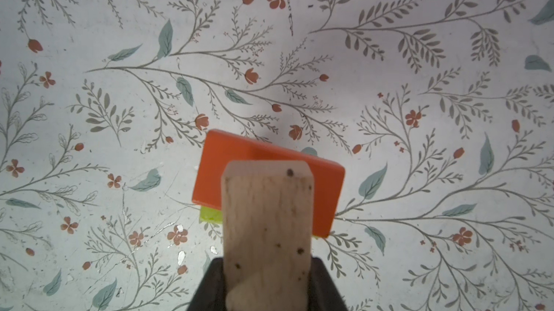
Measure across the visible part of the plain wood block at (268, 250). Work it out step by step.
Real span ~ 2.8 cm
Endpoints: (223, 250), (310, 250)
Span in the image = 310 - 223 = 87 px
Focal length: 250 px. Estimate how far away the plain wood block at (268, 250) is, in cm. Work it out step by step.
Distance = focal length * real span / span in the image = 250 * 2.8 / 87 = 8.0 cm
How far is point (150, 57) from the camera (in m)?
0.198
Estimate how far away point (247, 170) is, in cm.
7.9
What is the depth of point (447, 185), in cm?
20.7
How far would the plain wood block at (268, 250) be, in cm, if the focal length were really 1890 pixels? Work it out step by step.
Distance = focal length * real span / span in the image = 1890 * 2.8 / 87 = 60.8 cm
